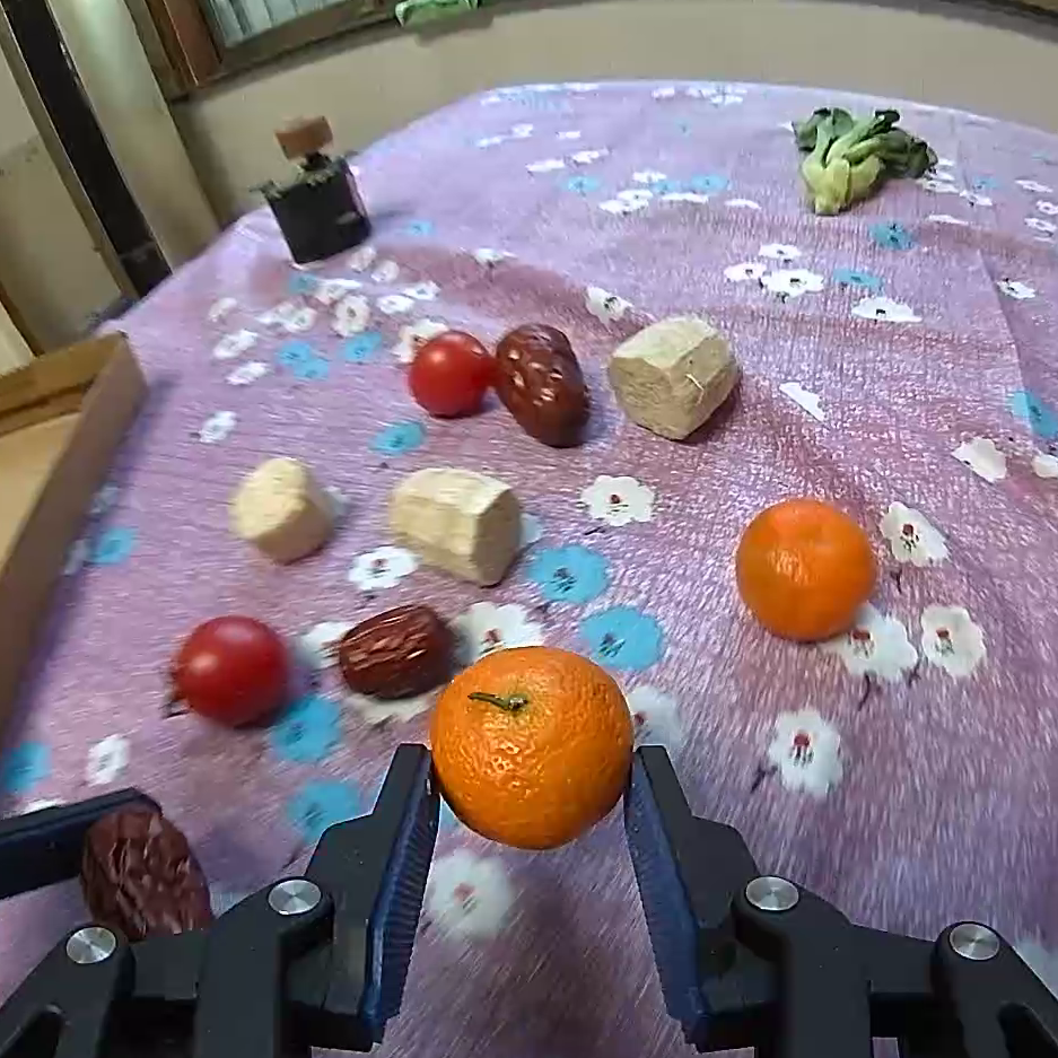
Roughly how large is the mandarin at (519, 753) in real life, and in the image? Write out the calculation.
Physical span ≈ 3.5 cm
Edges: (449, 804), (616, 685)
Span in the image = sqrt((616 - 449)^2 + (804 - 685)^2) = 205 px
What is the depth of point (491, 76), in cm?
118.2
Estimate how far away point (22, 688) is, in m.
0.213
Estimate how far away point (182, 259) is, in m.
1.668
